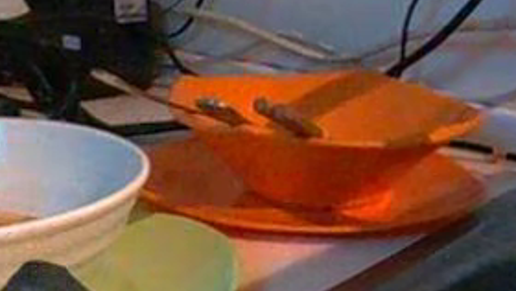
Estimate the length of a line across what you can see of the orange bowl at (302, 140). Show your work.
Real size ≈ 13.7 cm
Edge pixels: (205, 144), (459, 134)
Size in pixels = sqrt((459 - 205)^2 + (144 - 134)^2) = 254 px
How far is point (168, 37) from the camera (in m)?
0.736
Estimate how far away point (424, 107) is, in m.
0.474
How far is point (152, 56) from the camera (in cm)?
72.5
